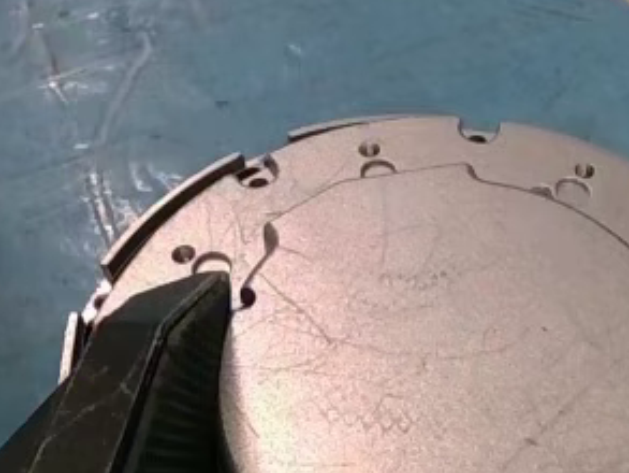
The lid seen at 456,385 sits 9 centimeters from the camera.
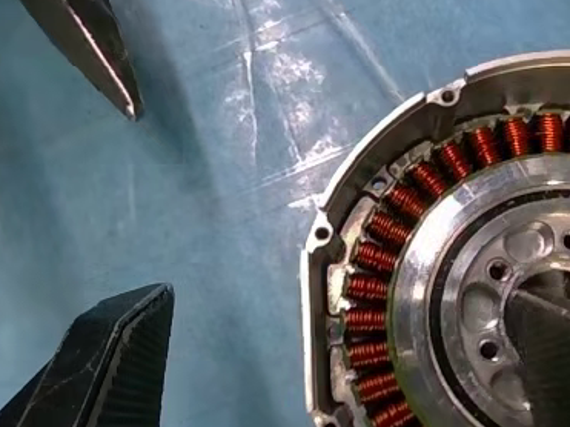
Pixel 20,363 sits 15 centimeters from the camera.
